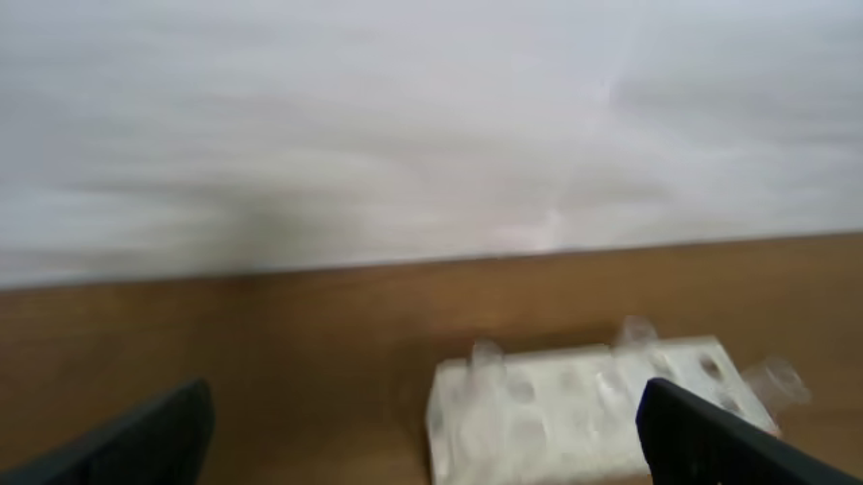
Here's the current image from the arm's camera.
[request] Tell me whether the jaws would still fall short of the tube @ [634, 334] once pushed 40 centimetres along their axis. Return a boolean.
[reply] false
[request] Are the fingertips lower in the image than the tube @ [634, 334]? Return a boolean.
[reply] true
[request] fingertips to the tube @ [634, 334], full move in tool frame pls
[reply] right by 17.3 centimetres, then down by 15.9 centimetres, then forward by 23.1 centimetres
